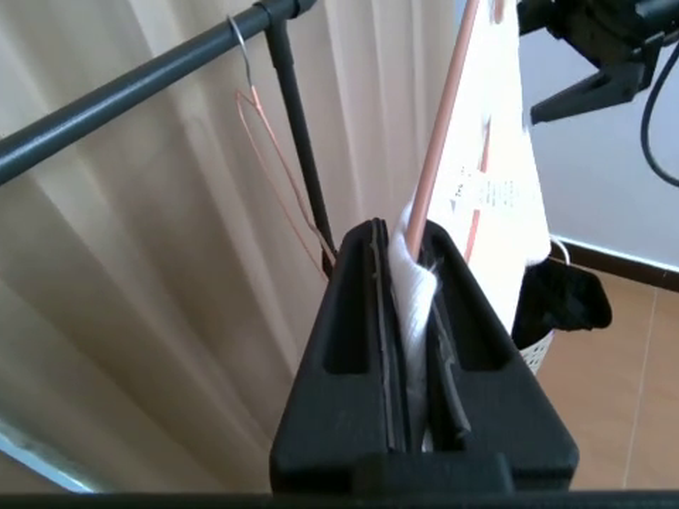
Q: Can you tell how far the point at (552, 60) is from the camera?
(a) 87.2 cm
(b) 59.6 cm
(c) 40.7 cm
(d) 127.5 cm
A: d
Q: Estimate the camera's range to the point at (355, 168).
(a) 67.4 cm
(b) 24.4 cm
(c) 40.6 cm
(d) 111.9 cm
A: d
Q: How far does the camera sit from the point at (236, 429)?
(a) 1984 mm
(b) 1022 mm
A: b
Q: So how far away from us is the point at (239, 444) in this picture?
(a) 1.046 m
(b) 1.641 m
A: a
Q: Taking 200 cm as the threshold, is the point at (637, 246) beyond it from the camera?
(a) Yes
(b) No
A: b
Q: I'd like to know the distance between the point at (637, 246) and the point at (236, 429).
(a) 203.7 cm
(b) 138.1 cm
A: b
